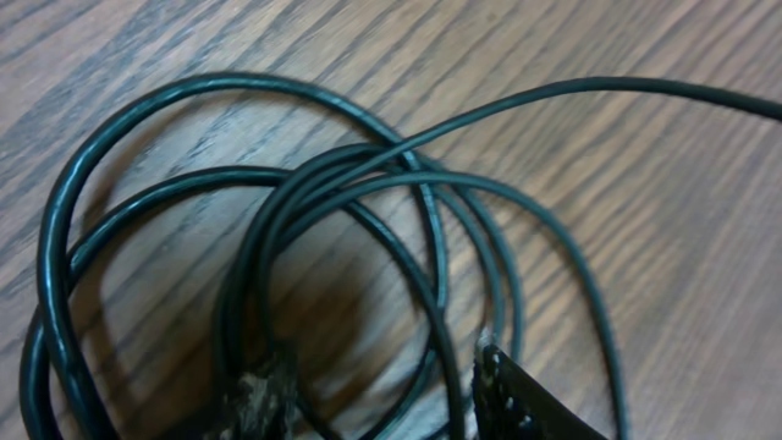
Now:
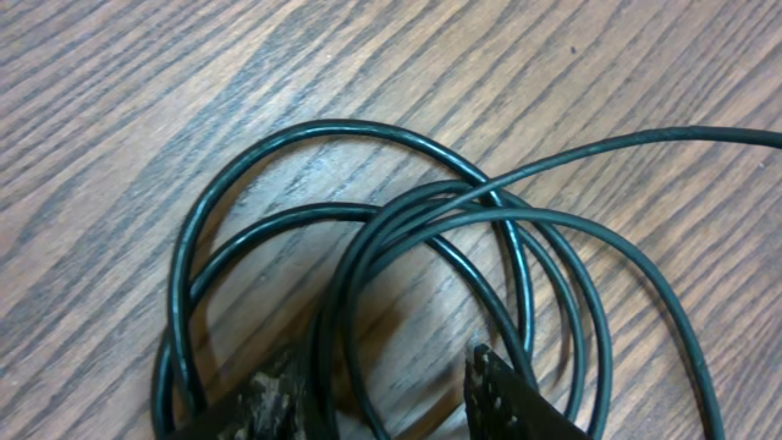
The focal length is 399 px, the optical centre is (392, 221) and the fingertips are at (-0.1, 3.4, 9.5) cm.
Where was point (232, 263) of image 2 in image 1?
[127, 231]
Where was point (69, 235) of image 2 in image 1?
out of view
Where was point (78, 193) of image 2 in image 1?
out of view
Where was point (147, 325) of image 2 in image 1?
[25, 304]
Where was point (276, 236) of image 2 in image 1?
[180, 202]
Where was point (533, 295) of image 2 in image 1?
[449, 262]
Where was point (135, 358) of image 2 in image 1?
[10, 341]
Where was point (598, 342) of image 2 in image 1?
[513, 304]
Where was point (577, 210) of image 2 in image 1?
[495, 176]
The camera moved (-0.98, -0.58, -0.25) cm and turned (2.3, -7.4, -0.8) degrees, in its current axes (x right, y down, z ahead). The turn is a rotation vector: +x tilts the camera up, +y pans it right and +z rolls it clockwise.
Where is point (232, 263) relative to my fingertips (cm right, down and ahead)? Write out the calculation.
Same point in image 1: (127, 231)
Lens distortion: small
Without the rotation = (127, 231) rotated by (-2.3, 7.4, 0.8) degrees = (195, 243)
Disparity in x = 195 - 232 = -37 px
Pixels from centre = 195 - 392 = -197 px
Depth = (focal length * move right - pixels from centre * move ahead) / disparity = (399 * (-0.98) - (-197) * (-0.25)) / (-37) = (-391.02 - 49.25) / (-37) = -440.27 / (-37) = 11.9 cm
Right of the camera = (x - centre x) * depth / focal length = (232 - 392) * 11.9 / 399 = -4.8 cm
Down from the camera = (y - centre y) * depth / focal length = (263 - 221) * 11.9 / 399 = 1.3 cm
From the fingertips = (right, down, depth) - fingertips = (-4.8, 1.3, 11.9) - (-0.1, 3.4, 9.5) = (-4.7, -2.1, 2.4) cm
Between the fingers? no
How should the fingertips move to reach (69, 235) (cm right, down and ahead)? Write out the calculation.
Same point in image 1: out of view, so can't triangulate
Estimated depth: about 11.1 cm
Right of the camera = (x - centre x) * depth / focal length = (69 - 392) * 11.1 / 399 = -9.0 cm
Down from the camera = (y - centre y) * depth / focal length = (235 - 221) * 11.1 / 399 = 0.4 cm
From the fingertips = (right, down, depth) - fingertips = (-9.0, 0.4, 11.1) - (-0.1, 3.4, 9.5) = (-8.9, -3.0, 1.6) cm
Between the fingers? no
